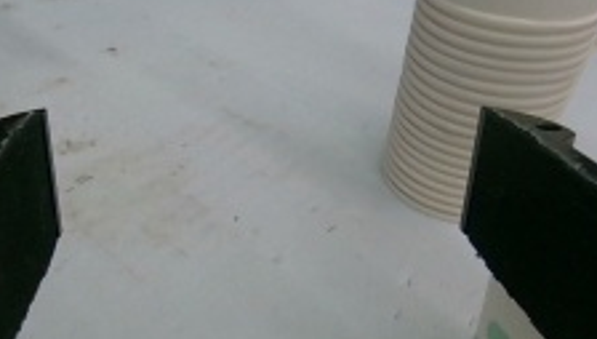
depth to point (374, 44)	42.8 centimeters
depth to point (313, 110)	35.2 centimeters
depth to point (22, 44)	39.8 centimeters
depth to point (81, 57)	38.9 centimeters
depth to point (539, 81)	24.1 centimeters
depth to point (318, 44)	42.3 centimeters
